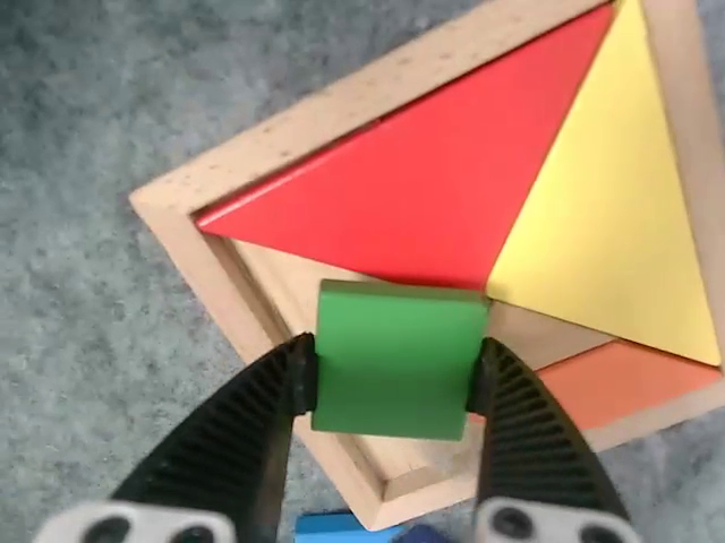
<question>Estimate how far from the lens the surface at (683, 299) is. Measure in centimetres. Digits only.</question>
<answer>13</answer>
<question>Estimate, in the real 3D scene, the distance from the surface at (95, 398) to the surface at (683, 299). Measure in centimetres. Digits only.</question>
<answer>16</answer>
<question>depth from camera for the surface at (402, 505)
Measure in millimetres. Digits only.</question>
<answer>155</answer>
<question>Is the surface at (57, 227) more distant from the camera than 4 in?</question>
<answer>Yep.</answer>
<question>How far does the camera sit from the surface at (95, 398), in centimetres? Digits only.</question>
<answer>15</answer>
